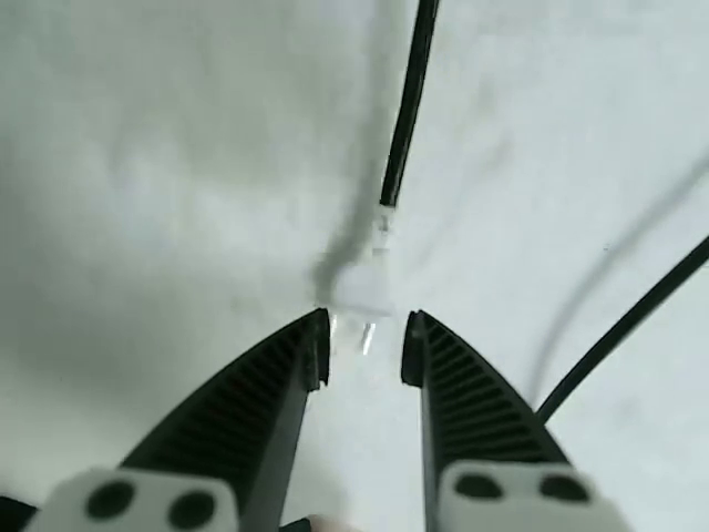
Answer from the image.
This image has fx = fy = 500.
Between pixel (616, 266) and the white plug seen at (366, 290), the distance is 7.9 cm.
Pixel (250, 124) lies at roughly 14.2 cm from the camera.
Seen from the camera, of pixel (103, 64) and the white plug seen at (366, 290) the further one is the white plug seen at (366, 290).
